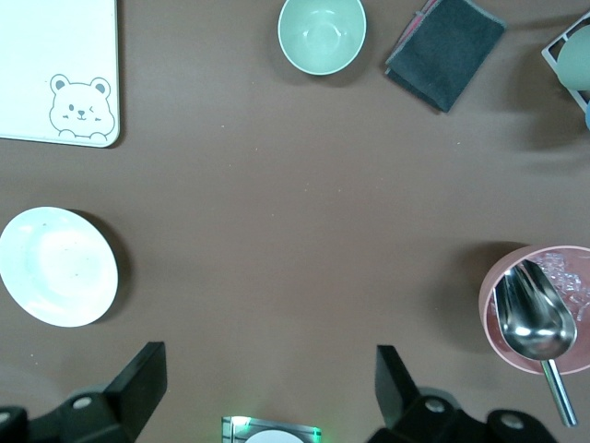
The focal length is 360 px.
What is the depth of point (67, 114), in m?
0.597
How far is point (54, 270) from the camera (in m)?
0.658
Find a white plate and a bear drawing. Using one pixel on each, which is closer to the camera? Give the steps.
White plate: at (58, 265), depth ≈ 65.5 cm
Bear drawing: at (80, 111), depth ≈ 59.3 cm
Comparison: 59.3 < 65.5
Answer: bear drawing
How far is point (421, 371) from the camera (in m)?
0.640
